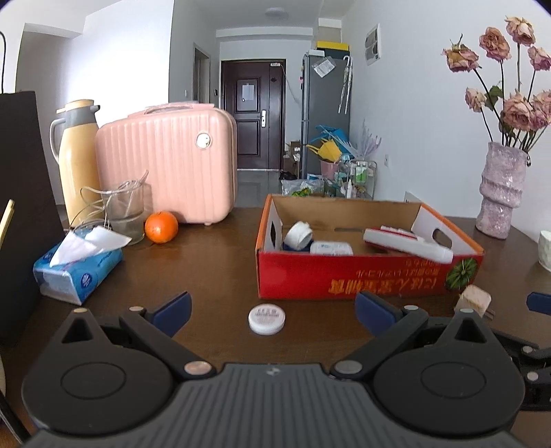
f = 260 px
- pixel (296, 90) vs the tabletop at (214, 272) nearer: tabletop at (214, 272)
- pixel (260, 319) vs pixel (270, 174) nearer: pixel (260, 319)
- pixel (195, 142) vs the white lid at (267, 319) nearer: white lid at (267, 319)
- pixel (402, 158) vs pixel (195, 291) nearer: pixel (195, 291)
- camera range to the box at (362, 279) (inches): 11.6
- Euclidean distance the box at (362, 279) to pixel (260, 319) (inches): 5.1
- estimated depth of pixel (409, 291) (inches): 12.0
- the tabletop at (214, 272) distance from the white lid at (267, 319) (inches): 5.2
